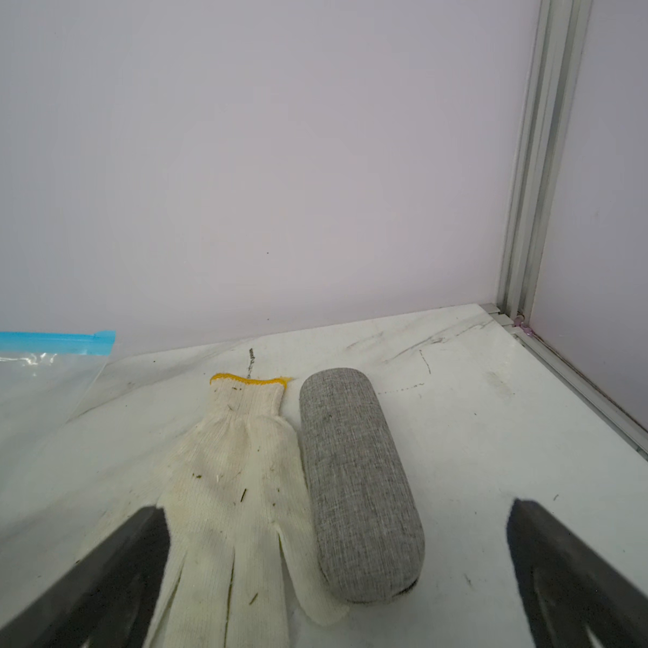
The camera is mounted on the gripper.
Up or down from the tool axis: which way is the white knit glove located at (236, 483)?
In gripper coordinates, the vertical direction toward the white knit glove located at (236, 483) is down.
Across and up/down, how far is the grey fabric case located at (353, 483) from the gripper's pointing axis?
Shift 1.4 cm to the right and 8.9 cm down.
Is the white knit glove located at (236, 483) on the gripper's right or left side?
Left!
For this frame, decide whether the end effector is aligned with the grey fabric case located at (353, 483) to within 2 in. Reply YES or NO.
NO.
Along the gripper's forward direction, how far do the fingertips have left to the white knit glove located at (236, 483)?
Close to 10.9 cm.
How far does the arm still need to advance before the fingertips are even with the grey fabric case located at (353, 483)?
Approx. 8.4 cm.
